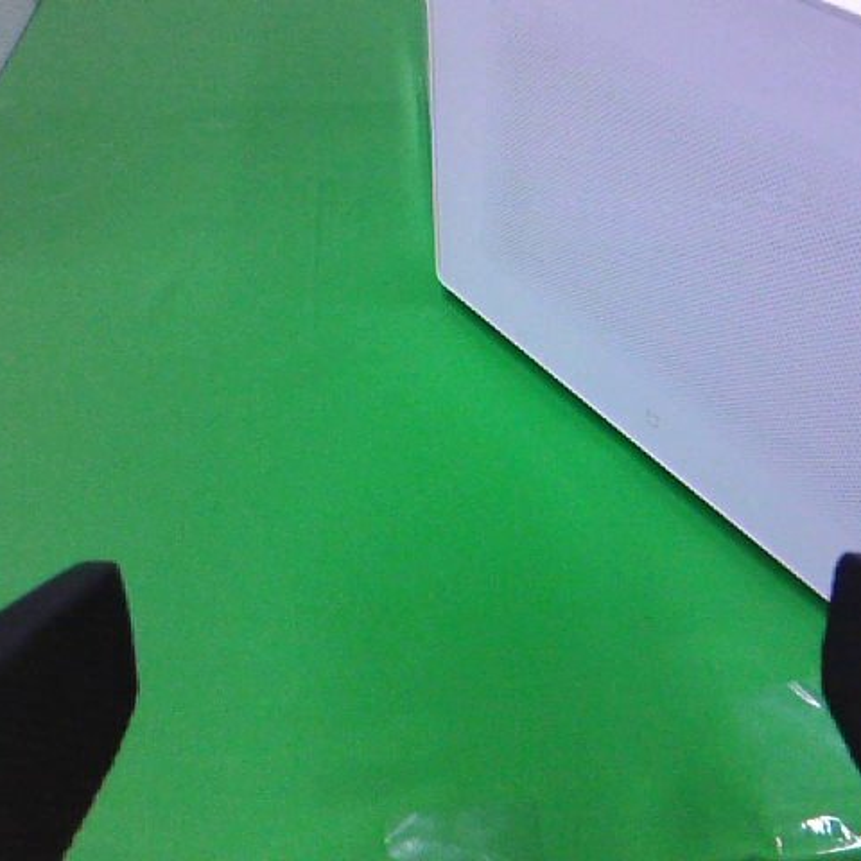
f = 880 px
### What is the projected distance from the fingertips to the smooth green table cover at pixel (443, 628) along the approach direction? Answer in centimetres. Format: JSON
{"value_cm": 23.4}

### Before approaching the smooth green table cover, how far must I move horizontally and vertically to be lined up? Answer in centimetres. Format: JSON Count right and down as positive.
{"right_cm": -1.4, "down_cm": 17.0}

